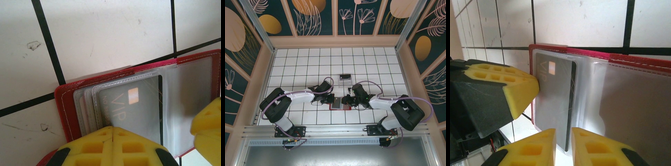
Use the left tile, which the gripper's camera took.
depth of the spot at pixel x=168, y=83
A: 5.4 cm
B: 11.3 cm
B: 11.3 cm
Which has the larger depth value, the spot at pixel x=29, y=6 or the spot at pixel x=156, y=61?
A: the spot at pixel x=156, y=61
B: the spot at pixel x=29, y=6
A: the spot at pixel x=156, y=61
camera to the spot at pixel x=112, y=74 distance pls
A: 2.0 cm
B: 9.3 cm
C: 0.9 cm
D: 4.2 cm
B: 9.3 cm
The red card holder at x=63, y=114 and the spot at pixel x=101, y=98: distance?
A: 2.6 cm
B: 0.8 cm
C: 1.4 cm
A: 2.6 cm
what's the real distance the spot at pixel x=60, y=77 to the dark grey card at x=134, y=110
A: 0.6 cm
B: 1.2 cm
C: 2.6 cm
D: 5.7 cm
D: 5.7 cm
